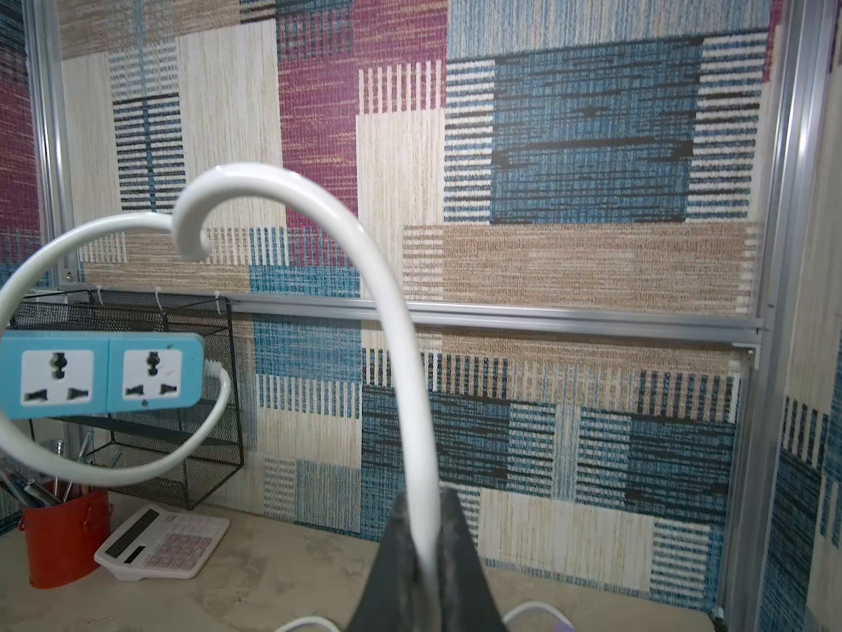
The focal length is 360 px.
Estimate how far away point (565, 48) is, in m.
0.479
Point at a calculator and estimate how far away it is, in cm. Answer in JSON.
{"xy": [161, 541], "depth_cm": 57.1}
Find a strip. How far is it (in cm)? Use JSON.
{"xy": [88, 378], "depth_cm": 23.3}
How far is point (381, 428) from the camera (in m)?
0.624
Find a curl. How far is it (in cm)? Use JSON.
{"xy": [397, 316], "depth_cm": 8.5}
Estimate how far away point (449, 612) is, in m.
0.061
